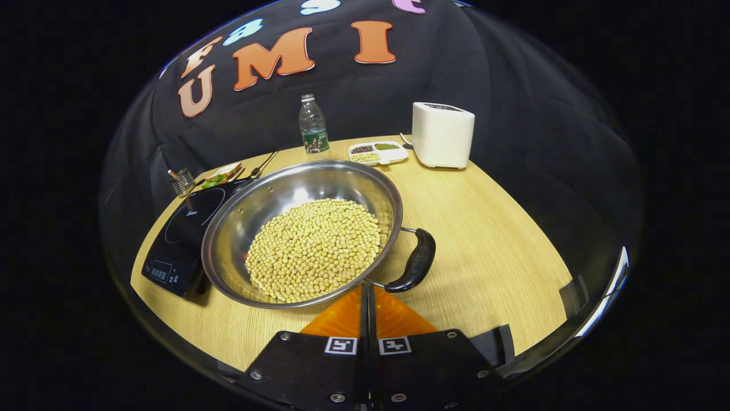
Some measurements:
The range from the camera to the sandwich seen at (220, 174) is 41.6 cm.
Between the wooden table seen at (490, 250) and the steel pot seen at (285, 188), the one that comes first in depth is the wooden table.
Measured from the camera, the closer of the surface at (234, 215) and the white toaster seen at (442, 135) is the surface at (234, 215).
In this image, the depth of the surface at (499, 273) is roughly 17.4 cm.
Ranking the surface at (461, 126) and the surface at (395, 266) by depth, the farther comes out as the surface at (461, 126).
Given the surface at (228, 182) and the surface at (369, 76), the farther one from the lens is the surface at (369, 76).
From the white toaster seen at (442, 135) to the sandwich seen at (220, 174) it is 61.5 cm.
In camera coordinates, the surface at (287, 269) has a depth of 20.2 cm.
